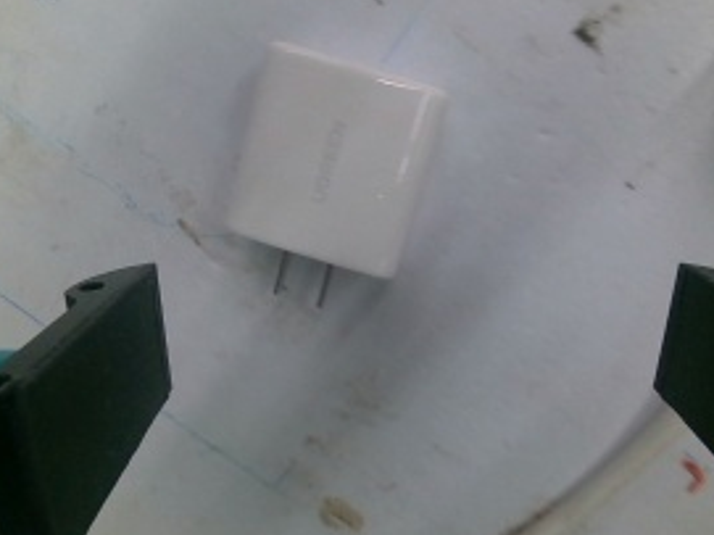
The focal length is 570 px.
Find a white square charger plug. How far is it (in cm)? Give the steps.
Pixel: (335, 175)
Edges: (303, 257), (360, 68)
Size in pixels = √((360 - 303)² + (257 - 68)²) = 197 px
True size ≈ 4.8 cm
Depth = focal length · true size / size in pixels = 570 · 4.8 / 197 = 13.9 cm
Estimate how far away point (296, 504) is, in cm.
19.0
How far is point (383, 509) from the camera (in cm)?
18.7
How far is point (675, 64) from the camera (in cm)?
15.2
